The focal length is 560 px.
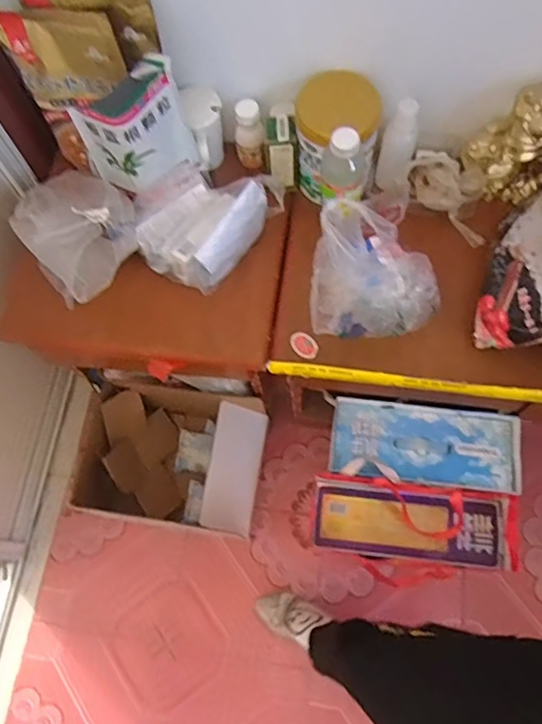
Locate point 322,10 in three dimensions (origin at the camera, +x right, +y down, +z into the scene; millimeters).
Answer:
(82, -556, 882)

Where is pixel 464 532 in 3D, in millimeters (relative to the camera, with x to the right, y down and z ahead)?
(368, 324, 1059)

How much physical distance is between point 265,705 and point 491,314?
0.93 meters

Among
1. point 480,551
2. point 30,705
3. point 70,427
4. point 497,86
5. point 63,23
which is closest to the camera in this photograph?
point 63,23

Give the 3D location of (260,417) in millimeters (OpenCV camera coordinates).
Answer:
(-23, 124, 1248)

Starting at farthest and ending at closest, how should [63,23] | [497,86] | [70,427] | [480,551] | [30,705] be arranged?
1. [70,427]
2. [30,705]
3. [480,551]
4. [497,86]
5. [63,23]

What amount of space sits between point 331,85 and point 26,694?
1333 mm

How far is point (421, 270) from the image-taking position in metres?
0.87

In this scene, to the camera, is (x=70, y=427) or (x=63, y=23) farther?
(x=70, y=427)

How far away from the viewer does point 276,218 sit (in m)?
0.98

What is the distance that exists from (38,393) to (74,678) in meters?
0.62

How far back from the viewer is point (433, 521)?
107.3 cm

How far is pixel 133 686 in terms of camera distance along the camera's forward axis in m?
1.18

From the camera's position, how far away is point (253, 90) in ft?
3.24

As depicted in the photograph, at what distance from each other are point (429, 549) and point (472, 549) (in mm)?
78

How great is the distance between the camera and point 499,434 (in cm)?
105.9

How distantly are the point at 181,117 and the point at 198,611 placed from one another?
99.9cm

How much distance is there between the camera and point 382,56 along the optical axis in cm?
90.8

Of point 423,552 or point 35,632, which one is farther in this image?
point 35,632

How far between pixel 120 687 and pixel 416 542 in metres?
0.70

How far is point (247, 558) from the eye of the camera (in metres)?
1.27

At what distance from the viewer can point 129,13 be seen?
2.606 ft

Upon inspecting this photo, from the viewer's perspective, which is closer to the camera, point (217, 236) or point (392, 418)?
point (217, 236)
